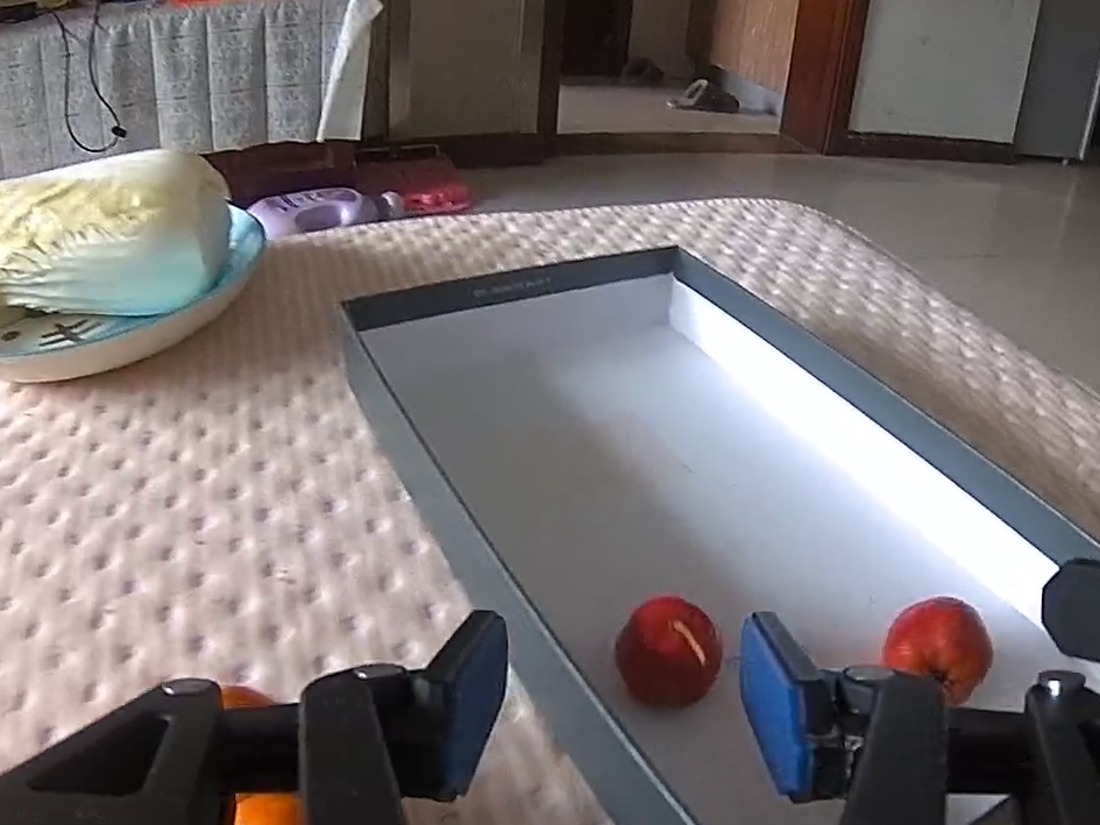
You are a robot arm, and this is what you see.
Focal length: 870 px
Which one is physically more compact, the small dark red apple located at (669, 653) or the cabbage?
small dark red apple
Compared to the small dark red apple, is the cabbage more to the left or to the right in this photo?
left
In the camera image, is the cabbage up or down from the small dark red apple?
up
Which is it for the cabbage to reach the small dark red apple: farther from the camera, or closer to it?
closer
